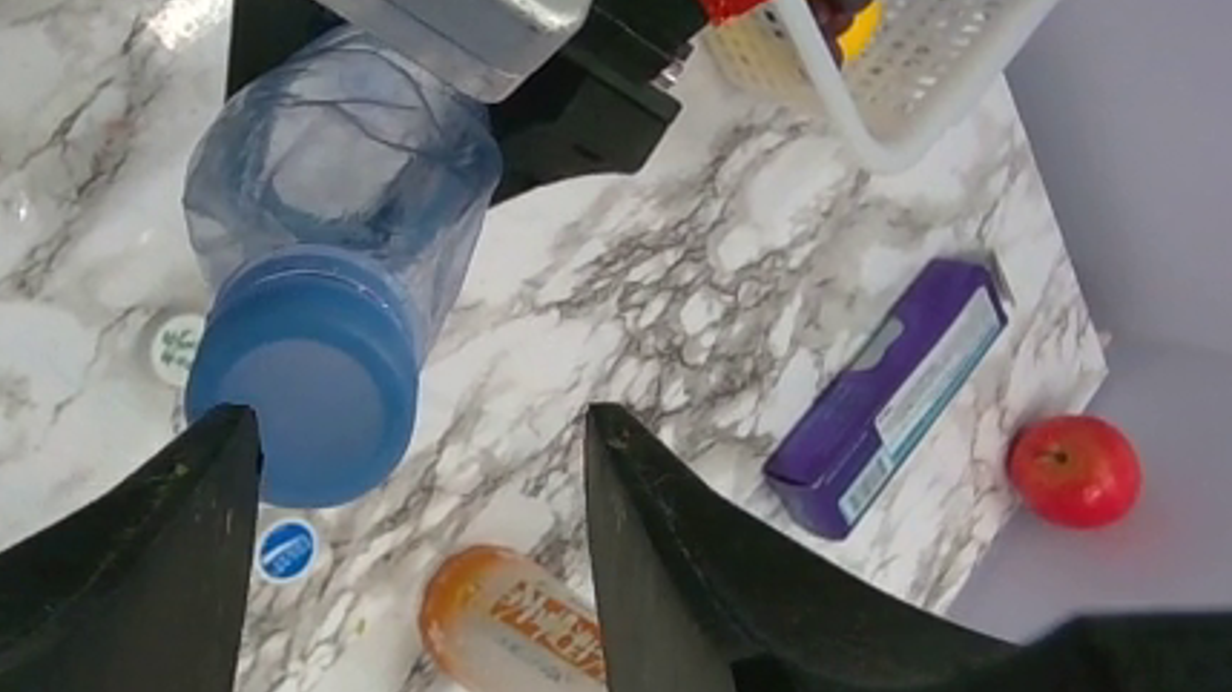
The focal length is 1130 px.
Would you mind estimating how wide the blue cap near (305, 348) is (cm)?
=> It measures about 3.2 centimeters.
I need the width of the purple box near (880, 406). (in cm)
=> Roughly 5.7 centimeters.
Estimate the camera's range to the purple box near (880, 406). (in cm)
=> 64.3 centimeters or so.
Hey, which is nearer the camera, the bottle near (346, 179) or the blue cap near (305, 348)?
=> The nearer one is the blue cap.
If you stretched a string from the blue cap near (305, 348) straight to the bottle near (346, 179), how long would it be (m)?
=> 0.050 meters or so.
